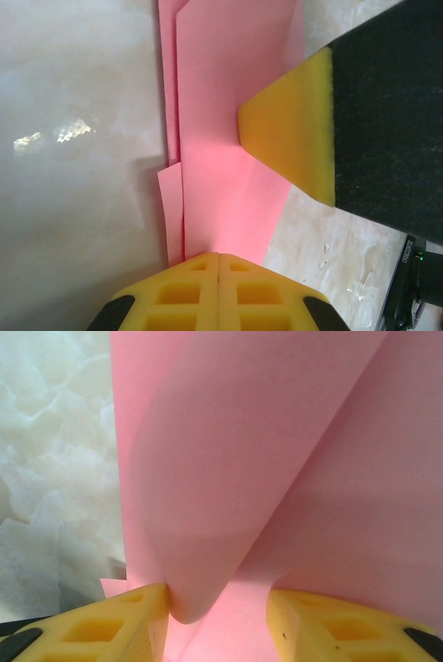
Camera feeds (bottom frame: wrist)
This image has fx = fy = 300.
In this wrist-cam shot, is the paper sheet near (283, 414) right of the fingers?
Answer:
Yes.
Give the vertical distance between the gripper's pointing direction and the paper sheet near (283, 414) in the hand-mounted camera view. Answer in a sentence.
Answer:
Aligning the fingers with the paper sheet near (283, 414), as seen in the wrist camera, takes a vertical move of 5.8 cm up.
